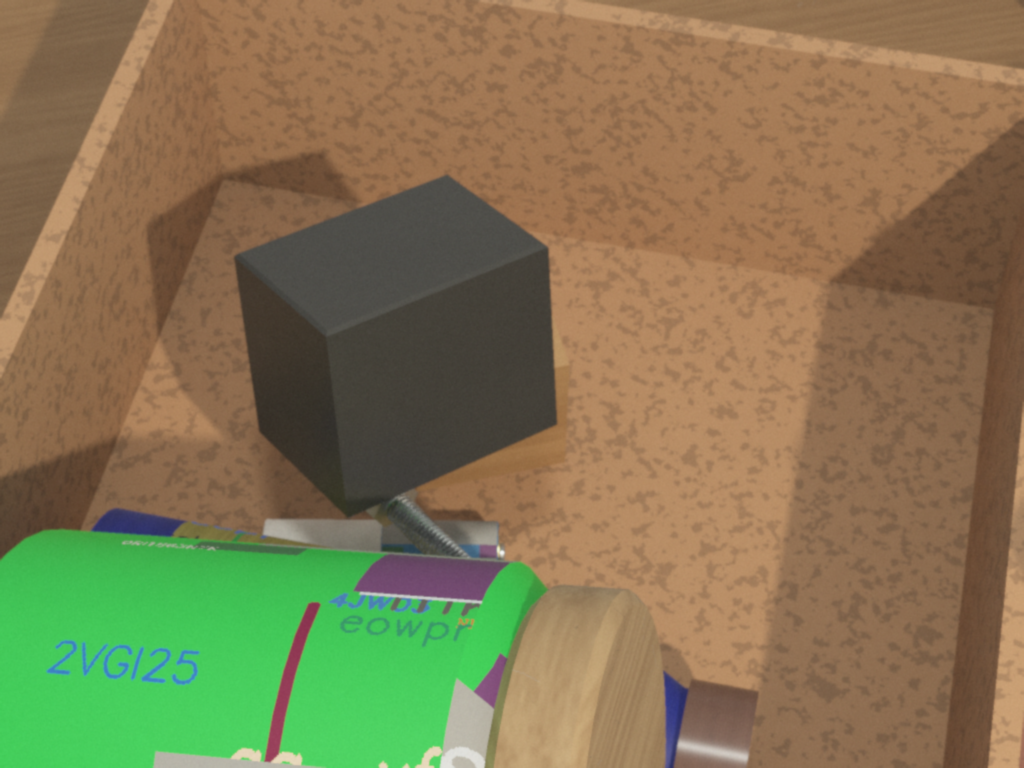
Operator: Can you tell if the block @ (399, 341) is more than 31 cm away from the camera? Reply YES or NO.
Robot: YES
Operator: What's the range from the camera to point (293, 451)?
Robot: 43 cm
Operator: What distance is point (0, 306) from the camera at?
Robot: 54 cm
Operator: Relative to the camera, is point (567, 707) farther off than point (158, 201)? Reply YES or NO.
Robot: NO
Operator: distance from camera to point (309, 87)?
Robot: 52 cm
